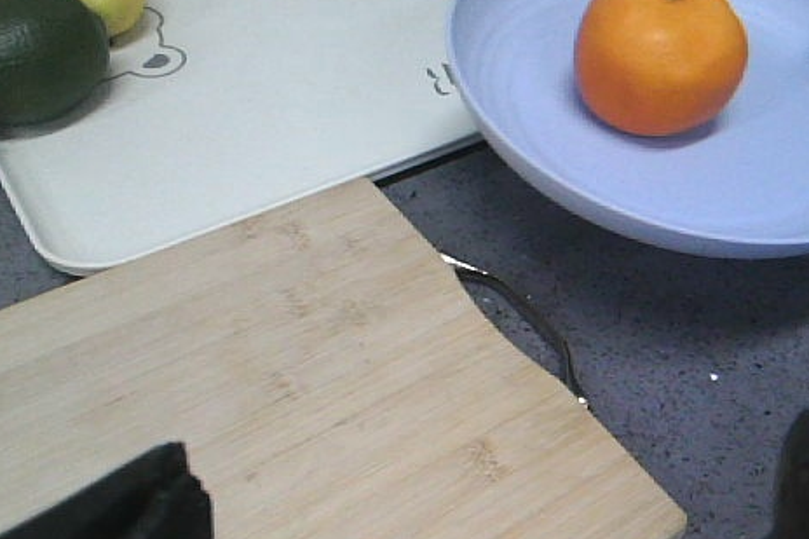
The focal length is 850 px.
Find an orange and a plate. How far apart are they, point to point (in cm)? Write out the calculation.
Orange: pixel (661, 46), depth ≈ 36.6 cm
Plate: pixel (804, 164), depth ≈ 40.1 cm
Offset across the image ≈ 8.5 cm
Depth offset = 40.1 − 36.6 = 3.5 cm
Straight-line distance = √(offset across the image² + depth offset²) = √(8.5² + 3.5²) = 9.2 cm
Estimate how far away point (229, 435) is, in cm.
32.5
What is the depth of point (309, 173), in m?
0.451
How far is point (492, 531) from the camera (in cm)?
30.6
